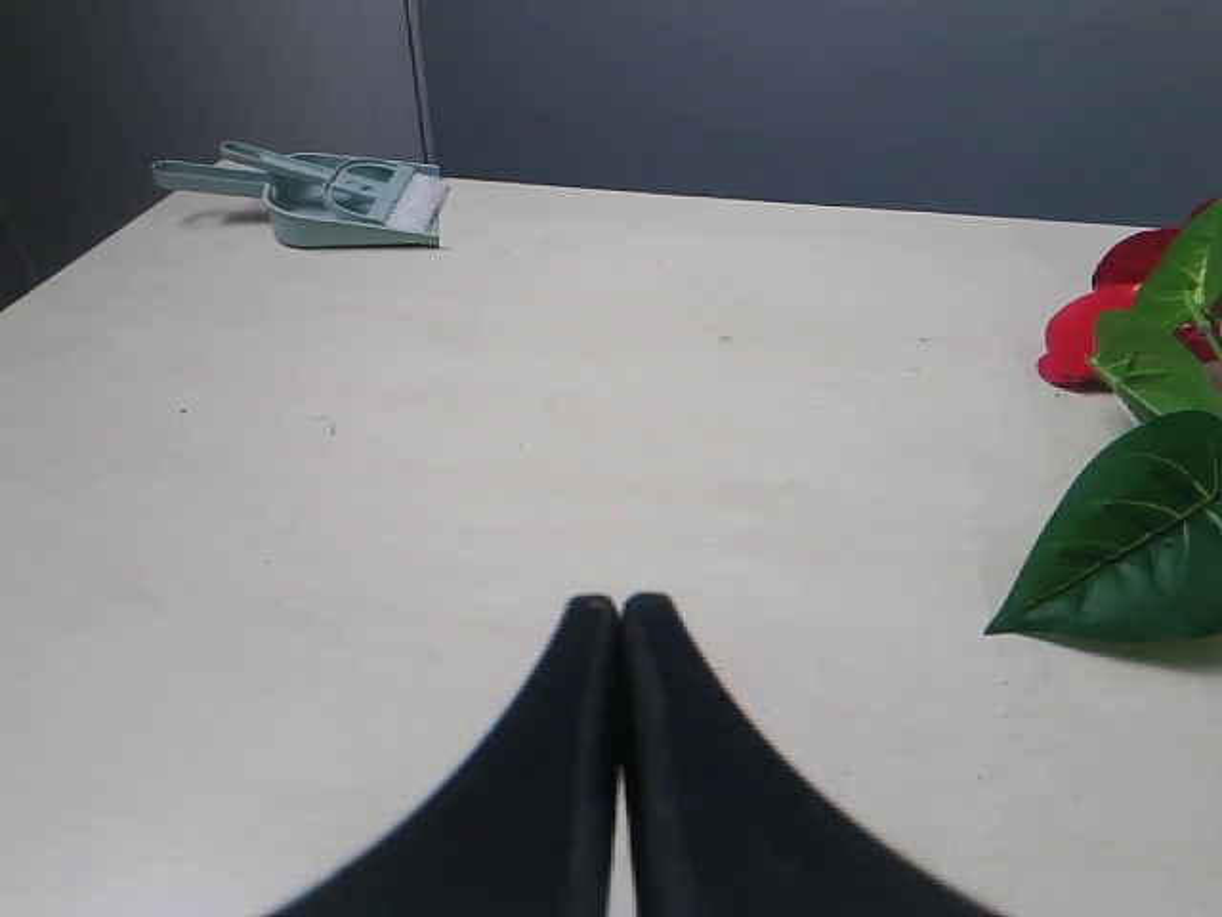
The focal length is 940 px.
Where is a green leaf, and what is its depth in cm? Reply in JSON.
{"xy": [1121, 564], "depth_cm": 33.2}
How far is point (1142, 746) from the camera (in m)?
0.301
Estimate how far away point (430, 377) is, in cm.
46.1
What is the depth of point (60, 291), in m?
0.522
